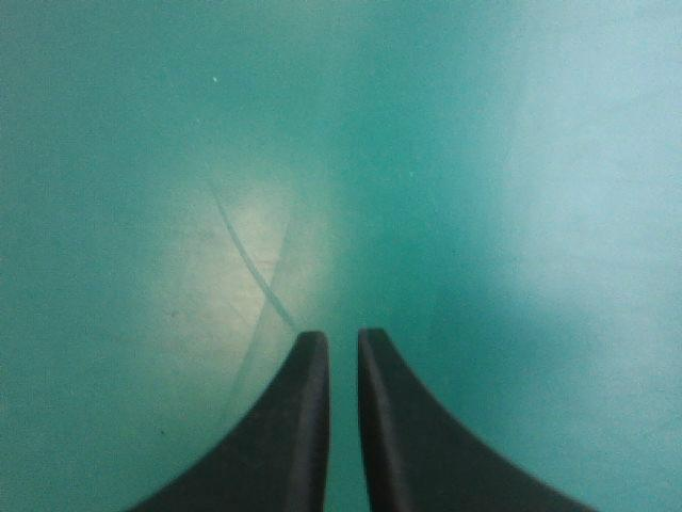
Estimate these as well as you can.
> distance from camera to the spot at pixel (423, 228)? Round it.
Somewhere near 0.17 metres.
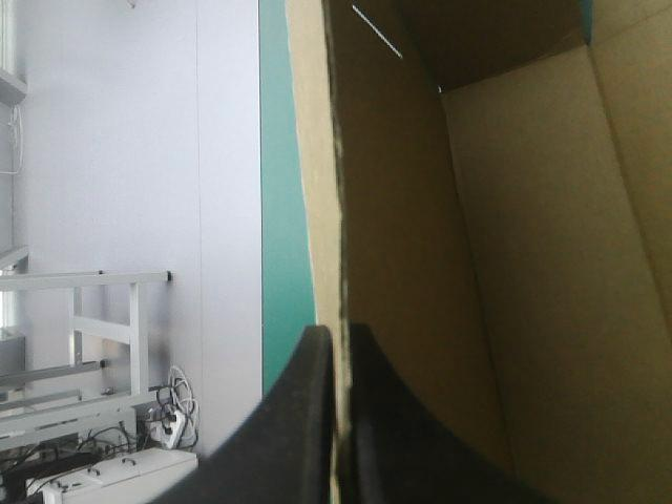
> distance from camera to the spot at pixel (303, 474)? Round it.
Somewhere near 0.06 metres.
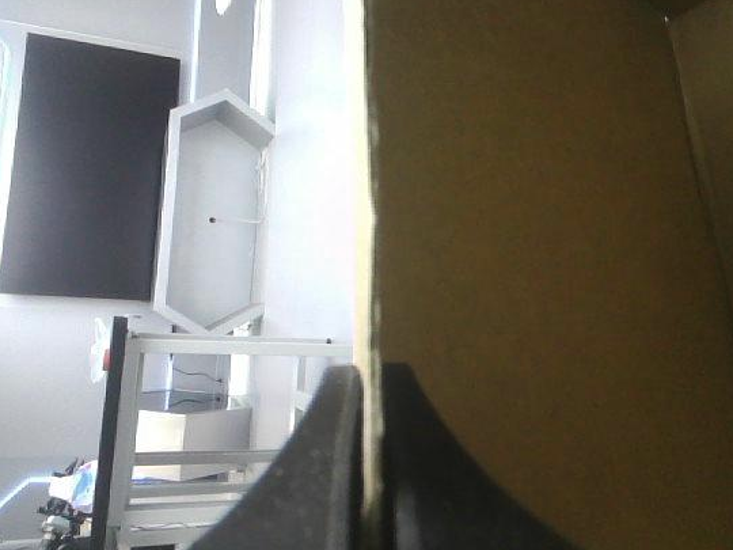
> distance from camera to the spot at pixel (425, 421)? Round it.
Somewhere near 0.09 metres.
